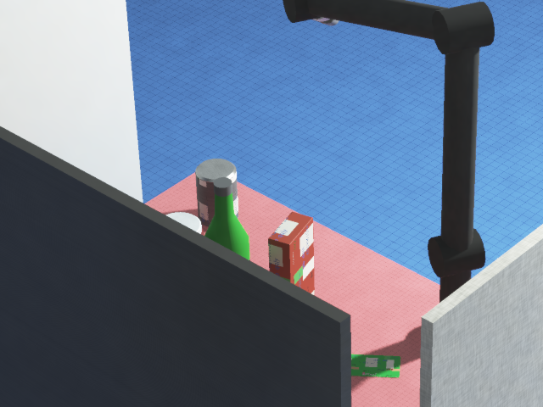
In this photo, of the box at (293, 251) and the spot at (162, 241), the more distant one is the box at (293, 251).
Between the spot at (298, 263) and the spot at (298, 32), the lens is nearest to the spot at (298, 263).
Of the spot at (52, 331) and the spot at (202, 199), the one in front from the camera's view is the spot at (52, 331).
